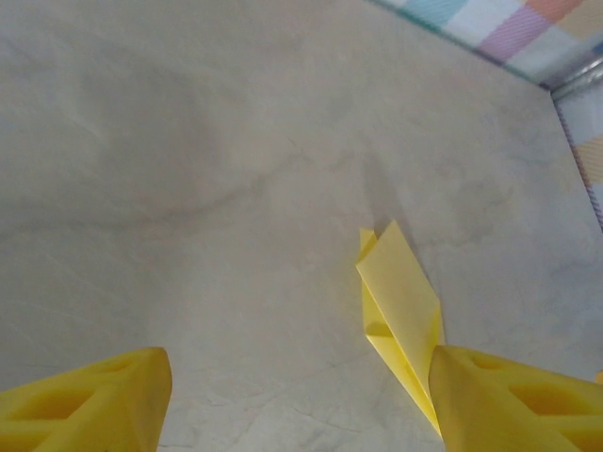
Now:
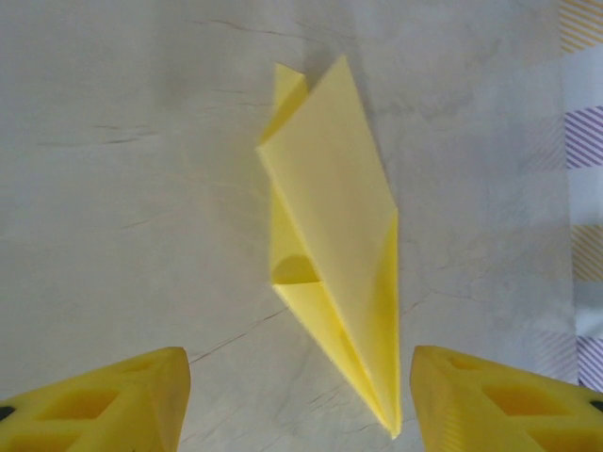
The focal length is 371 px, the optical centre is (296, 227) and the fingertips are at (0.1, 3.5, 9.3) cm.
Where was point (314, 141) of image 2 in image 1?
[380, 263]
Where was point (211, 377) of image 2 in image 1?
[337, 378]
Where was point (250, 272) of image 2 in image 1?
[354, 327]
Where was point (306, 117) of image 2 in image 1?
[375, 252]
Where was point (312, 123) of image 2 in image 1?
[378, 255]
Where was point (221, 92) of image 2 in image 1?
[336, 244]
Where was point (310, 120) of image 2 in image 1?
[377, 253]
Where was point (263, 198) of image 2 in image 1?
[358, 291]
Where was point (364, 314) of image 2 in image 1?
[419, 356]
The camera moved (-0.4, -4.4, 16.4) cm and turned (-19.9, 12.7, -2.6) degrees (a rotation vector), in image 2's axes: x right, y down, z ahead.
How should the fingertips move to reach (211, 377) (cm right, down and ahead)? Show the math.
In image 1: (337, 378)
Lens distortion: small
With the camera's turn undone = (337, 378) rotated by (19.9, -12.7, 2.6) degrees = (250, 241)
Shift in y = 241 − 377 = -136 px
Pixels from centre = 241 − 227 = 14 px
Depth = (focal length × move down − pixels from centre × move ahead) / shift = (371 × (-4.4) − 14 × 16.4) / (-136) = (-1632.4 − 229.6) / (-136) = -1862 / (-136) = 13.7 cm
Right of the camera = (x − centre x) × depth / focal length = (211 − 296) × 13.7 / 371 = -3.1 cm
Down from the camera = (y − centre y) × depth / focal length = (377 − 227) × 13.7 / 371 = 5.5 cm
From the fingertips = (right, down, depth) − fingertips = (-3.1, 5.5, 13.7) − (0.1, 3.5, 9.3) = (-3.2, 2.0, 4.4) cm
Between the fingers? no
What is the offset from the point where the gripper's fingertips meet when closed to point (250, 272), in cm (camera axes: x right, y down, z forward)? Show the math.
In image 1: (354, 327)
Lens distortion: small
With the camera's turn undone = (354, 327) rotated by (19.9, -12.7, 2.6) degrees = (268, 196)
Shift in y = 196 − 272 = -76 px
Pixels from centre = 196 − 227 = -31 px
Depth = (focal length × move down − pixels from centre × move ahead) / shift = (371 × (-4.4) − (-31) × 16.4) / (-76) = (-1632.4 − (-508.4)) / (-76) = -1124 / (-76) = 14.8 cm
Right of the camera = (x − centre x) × depth / focal length = (250 − 296) × 14.8 / 371 = -1.8 cm
Down from the camera = (y − centre y) × depth / focal length = (272 − 227) × 14.8 / 371 = 1.8 cm
From the fingertips = (right, down, depth) − fingertips = (-1.8, 1.8, 14.8) − (0.1, 3.5, 9.3) = (-1.9, -1.7, 5.5) cm
Between the fingers? no
